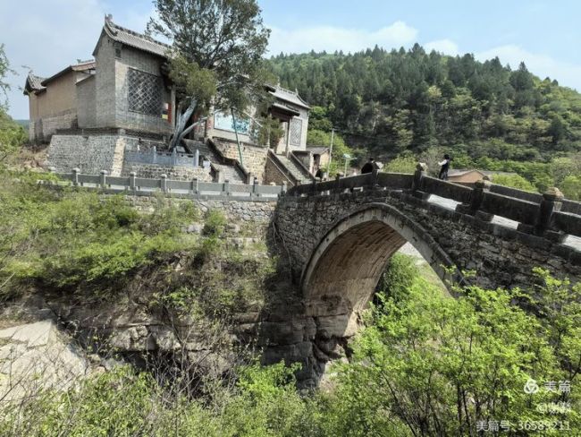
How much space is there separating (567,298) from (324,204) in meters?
8.38

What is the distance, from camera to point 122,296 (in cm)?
1140

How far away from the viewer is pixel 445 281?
22.7 feet

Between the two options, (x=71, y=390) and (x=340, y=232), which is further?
(x=340, y=232)

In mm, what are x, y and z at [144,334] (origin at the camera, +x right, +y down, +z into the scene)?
(-5609, 4443, 11453)

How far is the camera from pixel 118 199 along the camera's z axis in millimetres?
12477

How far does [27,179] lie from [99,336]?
679cm

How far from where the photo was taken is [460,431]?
4.58 meters

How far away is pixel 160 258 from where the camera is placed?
12.0 m

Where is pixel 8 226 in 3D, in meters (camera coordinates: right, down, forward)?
(-8.99, 0.24, 9.51)

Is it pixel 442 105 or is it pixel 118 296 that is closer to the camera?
pixel 118 296

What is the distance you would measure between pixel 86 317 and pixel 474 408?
11986 millimetres

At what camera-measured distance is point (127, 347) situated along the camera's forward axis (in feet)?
36.5

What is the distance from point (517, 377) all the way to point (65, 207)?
13913mm

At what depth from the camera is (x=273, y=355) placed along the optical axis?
13133mm

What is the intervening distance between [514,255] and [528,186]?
110 ft

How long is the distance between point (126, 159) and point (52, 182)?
4.11 m

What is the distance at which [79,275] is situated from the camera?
10625mm

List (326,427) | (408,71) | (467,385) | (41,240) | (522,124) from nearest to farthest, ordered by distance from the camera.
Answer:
(467,385), (326,427), (41,240), (522,124), (408,71)

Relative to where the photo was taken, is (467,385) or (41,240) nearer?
(467,385)

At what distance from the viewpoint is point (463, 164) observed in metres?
46.2

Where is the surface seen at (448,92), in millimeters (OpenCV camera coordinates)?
(30515, -24291, 57719)

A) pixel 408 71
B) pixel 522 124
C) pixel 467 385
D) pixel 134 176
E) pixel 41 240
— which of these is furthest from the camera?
pixel 408 71
